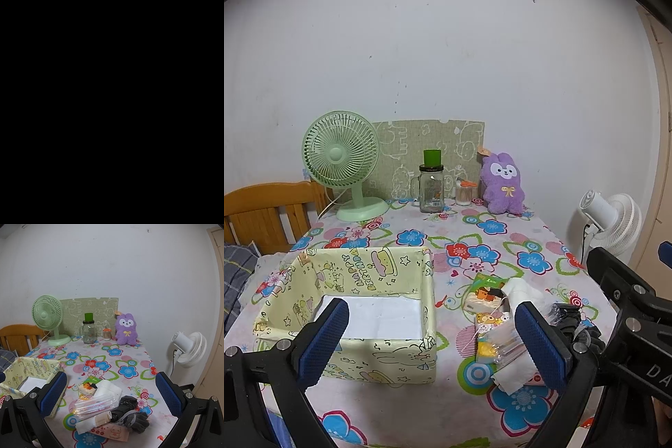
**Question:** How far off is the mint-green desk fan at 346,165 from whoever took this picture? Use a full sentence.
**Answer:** The camera sees the mint-green desk fan at 346,165 at a depth of 48 cm.

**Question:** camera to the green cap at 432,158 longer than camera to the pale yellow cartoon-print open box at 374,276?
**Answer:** yes

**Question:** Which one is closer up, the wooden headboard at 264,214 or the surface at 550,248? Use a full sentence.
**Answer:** From the camera's viewpoint, the closer of the wooden headboard at 264,214 and the surface at 550,248 is the surface at 550,248.

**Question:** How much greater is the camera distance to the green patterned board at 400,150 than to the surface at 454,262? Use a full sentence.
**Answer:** How much farther the green patterned board at 400,150 is than the surface at 454,262 from the camera: 27 cm.

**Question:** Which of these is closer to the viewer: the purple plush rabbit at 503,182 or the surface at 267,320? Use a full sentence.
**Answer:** Of the purple plush rabbit at 503,182 and the surface at 267,320, the shallower in depth is the surface at 267,320.

